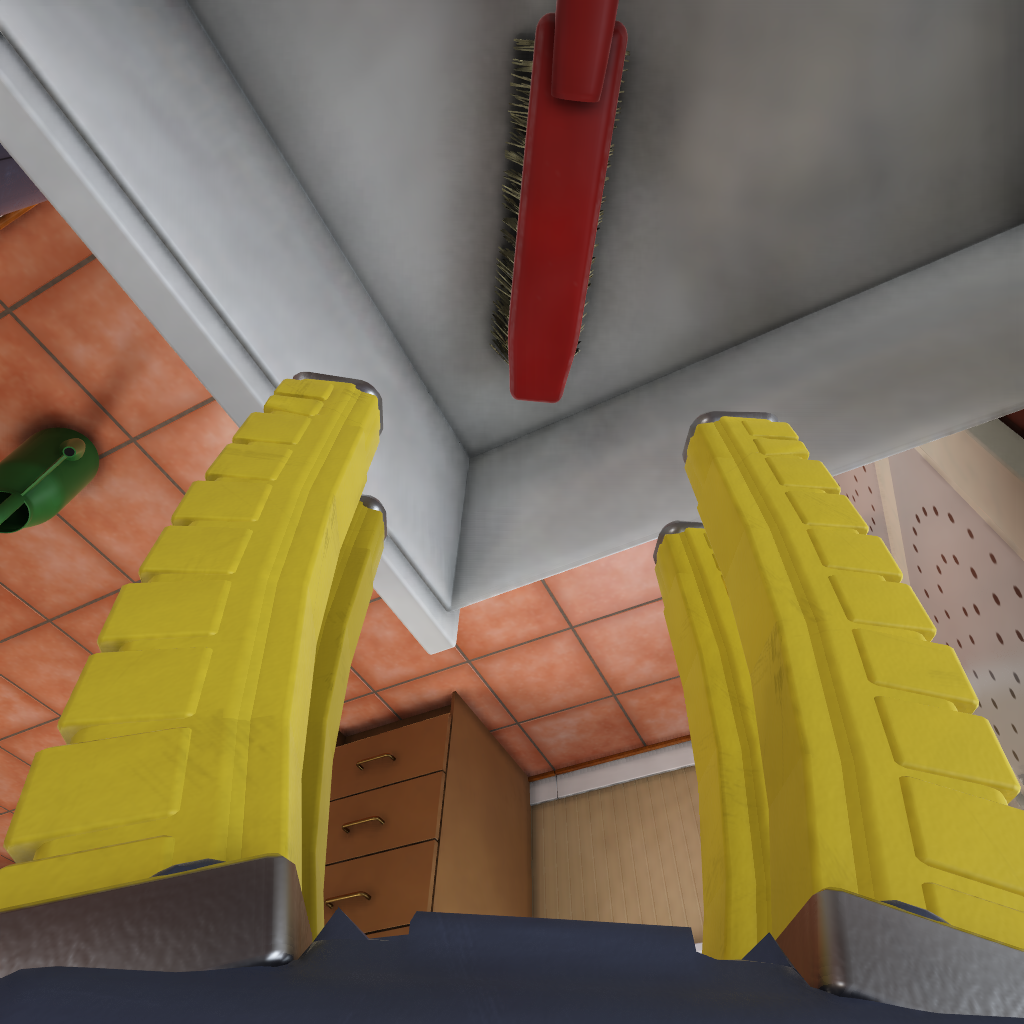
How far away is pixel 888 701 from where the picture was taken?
3.00 inches

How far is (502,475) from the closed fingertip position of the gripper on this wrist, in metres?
0.24

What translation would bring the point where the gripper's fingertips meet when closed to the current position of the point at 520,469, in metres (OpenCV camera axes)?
(0.001, -0.020, 0.237)

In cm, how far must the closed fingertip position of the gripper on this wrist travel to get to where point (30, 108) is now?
18.4

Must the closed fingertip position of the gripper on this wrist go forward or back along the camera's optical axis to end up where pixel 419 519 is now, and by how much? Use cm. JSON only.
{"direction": "forward", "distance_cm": 17.1}

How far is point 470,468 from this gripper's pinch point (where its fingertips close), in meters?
0.27

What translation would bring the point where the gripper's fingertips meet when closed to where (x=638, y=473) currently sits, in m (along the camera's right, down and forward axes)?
(0.061, -0.015, 0.179)

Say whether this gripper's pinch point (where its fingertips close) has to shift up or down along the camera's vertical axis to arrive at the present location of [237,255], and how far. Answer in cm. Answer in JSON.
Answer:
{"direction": "up", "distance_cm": 9.5}

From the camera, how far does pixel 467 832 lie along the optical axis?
1705mm

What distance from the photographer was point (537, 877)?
1.95 meters

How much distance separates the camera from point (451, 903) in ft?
4.99

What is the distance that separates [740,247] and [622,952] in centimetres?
36.1

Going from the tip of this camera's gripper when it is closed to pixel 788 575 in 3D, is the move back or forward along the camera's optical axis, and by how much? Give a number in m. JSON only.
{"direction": "back", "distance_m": 0.051}

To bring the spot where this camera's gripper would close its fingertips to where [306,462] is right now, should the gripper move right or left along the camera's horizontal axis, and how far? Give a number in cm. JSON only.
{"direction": "left", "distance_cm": 3.8}

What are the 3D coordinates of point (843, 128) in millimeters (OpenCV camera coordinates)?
(162, -187, 312)

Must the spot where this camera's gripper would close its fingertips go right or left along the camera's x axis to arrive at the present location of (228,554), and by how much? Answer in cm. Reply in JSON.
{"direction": "left", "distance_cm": 4.2}

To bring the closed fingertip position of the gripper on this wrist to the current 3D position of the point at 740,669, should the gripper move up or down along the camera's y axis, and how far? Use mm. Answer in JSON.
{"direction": "down", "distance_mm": 34}

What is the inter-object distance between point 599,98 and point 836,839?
0.897 ft

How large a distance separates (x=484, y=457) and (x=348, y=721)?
183.5cm

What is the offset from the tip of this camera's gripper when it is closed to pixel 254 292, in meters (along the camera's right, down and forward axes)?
(-0.105, -0.081, 0.105)
